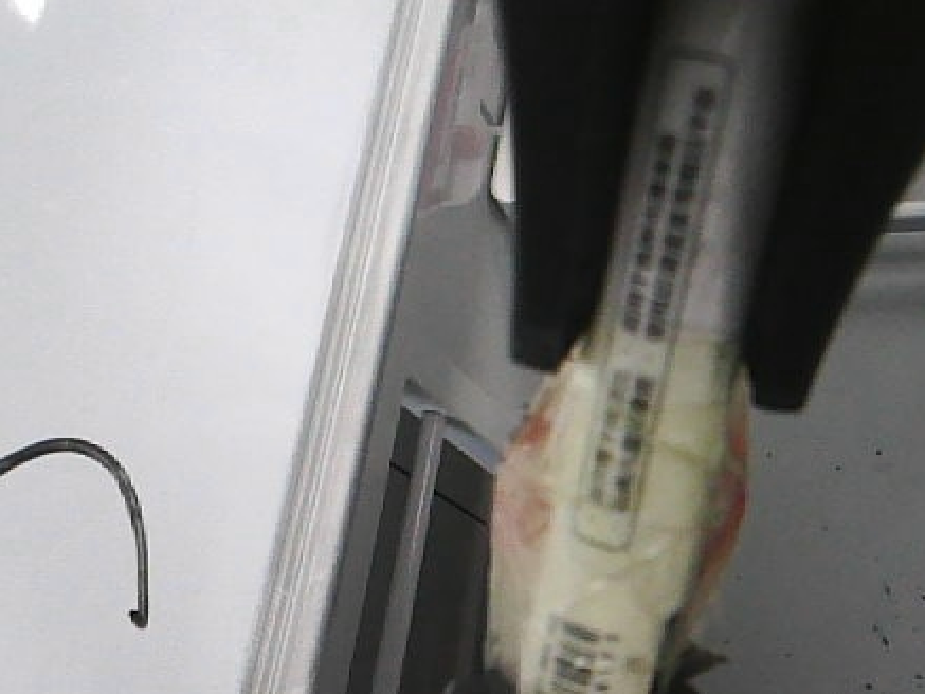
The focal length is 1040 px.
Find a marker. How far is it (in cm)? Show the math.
Position in the image: (608, 521)
Endpoints: (510, 448), (728, 524)
Size in pixels = √((728 - 510)² + (524 - 448)²) = 231 px
Actual size ≈ 2.3 cm
Distance from the camera = focal length × actual size / size in pixels = 1040 × 2.3 / 231 = 10.4 cm
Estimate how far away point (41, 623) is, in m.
0.253
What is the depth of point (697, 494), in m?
0.098
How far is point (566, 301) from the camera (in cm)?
9.1
